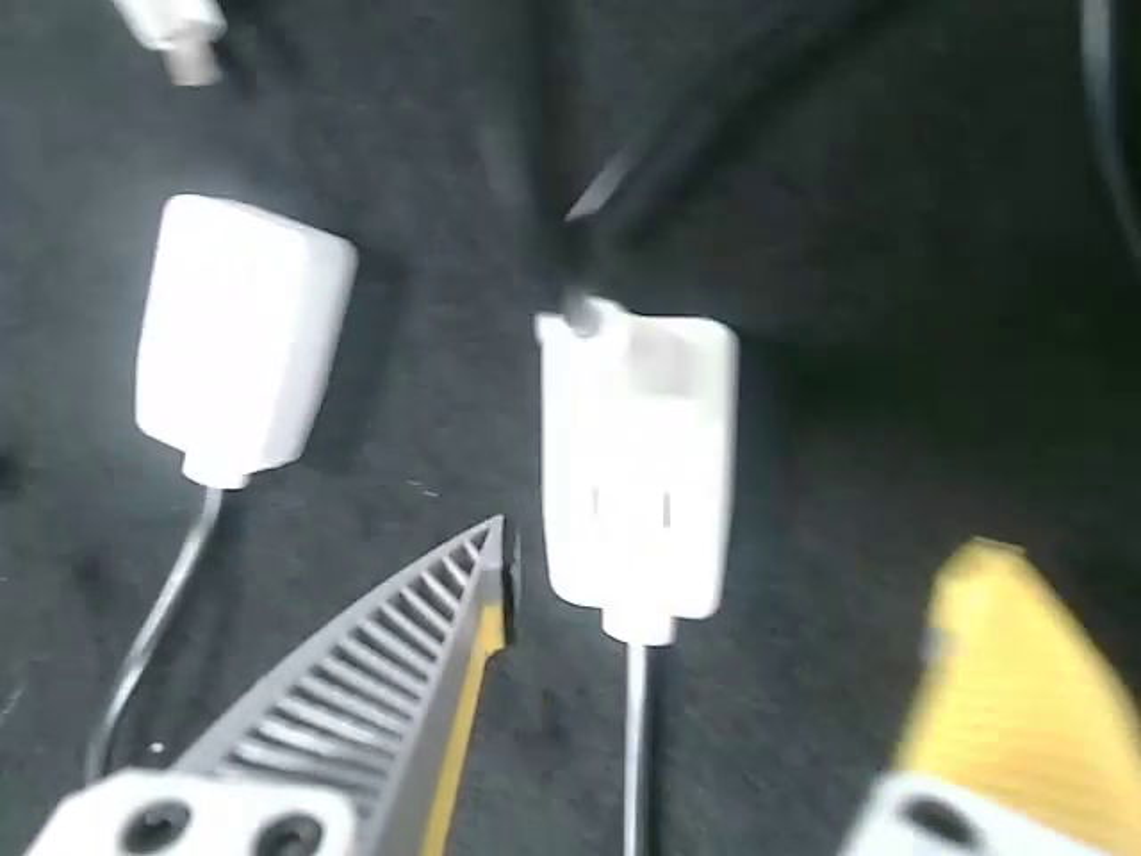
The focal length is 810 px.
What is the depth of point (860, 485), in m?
0.14
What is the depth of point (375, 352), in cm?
17.0
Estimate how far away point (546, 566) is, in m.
0.16
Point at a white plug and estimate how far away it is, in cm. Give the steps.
Location: (637, 468)
Edge pixels: (636, 316), (636, 642)
Apparent size = 642 − 316 = 326 px
True size ≈ 5.8 cm
Depth = focal length × true size / apparent size = 810 × 5.8 / 326 = 14.4 cm
